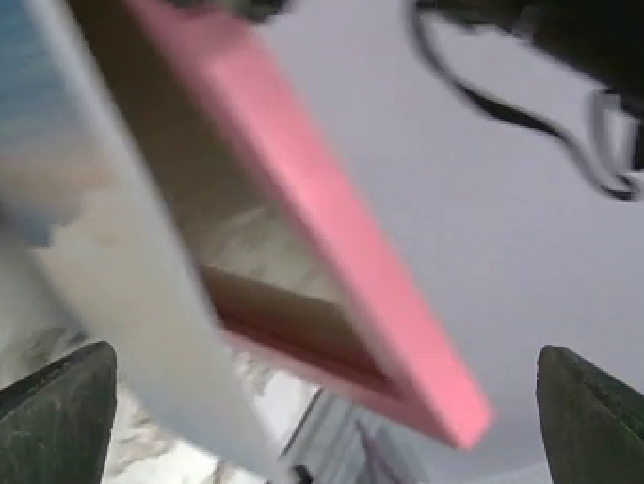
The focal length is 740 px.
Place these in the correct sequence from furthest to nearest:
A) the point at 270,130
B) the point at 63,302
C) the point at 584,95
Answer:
the point at 584,95 > the point at 63,302 > the point at 270,130

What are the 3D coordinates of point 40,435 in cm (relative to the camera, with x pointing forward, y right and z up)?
(11.2, -4.2, -2.9)

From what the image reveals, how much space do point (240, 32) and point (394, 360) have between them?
0.124 meters

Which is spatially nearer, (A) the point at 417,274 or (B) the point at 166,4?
(B) the point at 166,4

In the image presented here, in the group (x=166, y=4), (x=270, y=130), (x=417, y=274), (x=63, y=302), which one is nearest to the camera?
(x=166, y=4)

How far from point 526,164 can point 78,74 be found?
1.734ft

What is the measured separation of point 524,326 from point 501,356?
1.77 inches

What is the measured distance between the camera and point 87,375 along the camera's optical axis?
13.2 centimetres

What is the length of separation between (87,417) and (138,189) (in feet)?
0.380

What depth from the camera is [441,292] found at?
0.763 meters

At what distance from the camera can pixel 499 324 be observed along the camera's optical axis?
2.484ft

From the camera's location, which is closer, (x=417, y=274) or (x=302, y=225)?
(x=302, y=225)

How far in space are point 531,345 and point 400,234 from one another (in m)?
0.180

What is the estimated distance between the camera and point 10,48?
241 millimetres

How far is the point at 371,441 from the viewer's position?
0.773 meters

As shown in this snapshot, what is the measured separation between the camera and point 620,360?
0.729 meters

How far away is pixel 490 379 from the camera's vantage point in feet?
2.589

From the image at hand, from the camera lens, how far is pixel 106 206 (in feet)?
0.866

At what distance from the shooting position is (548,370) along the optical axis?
0.136 metres

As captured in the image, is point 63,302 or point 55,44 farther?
point 63,302

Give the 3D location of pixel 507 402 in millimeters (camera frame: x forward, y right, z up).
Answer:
(794, 203, -175)

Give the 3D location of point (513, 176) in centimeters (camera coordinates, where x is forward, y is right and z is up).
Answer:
(68.8, 18.0, 6.2)

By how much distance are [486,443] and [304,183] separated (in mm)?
671
